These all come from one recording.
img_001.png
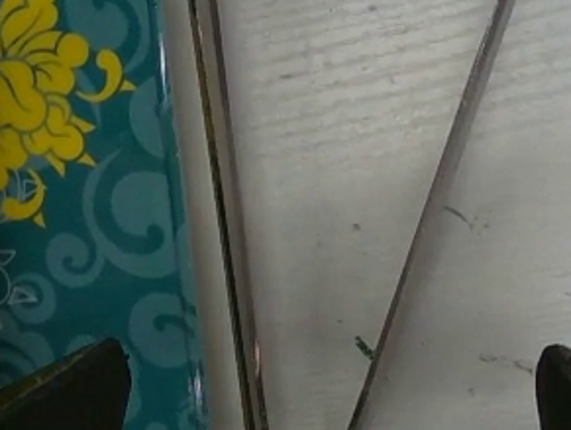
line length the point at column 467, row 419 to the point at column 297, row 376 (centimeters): 5.1
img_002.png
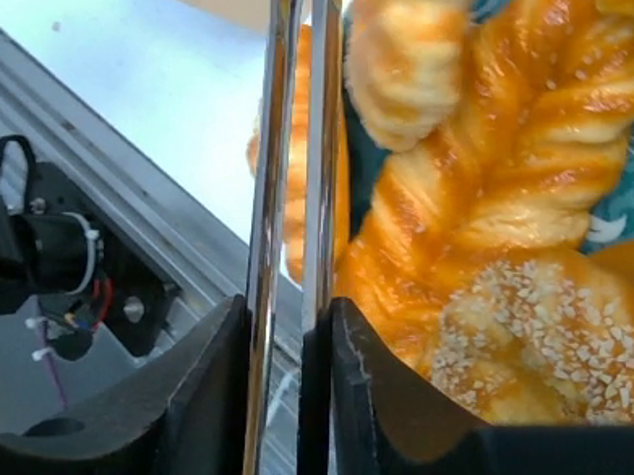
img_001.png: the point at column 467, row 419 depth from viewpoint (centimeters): 21.4
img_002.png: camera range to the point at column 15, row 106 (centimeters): 60.6
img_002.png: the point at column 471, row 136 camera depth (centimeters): 28.9
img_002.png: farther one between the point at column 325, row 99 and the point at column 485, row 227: point at column 485, row 227
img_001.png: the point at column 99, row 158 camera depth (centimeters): 22.1
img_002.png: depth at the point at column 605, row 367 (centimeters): 19.3
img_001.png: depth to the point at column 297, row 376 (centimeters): 22.1
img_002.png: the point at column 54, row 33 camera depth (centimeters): 55.2
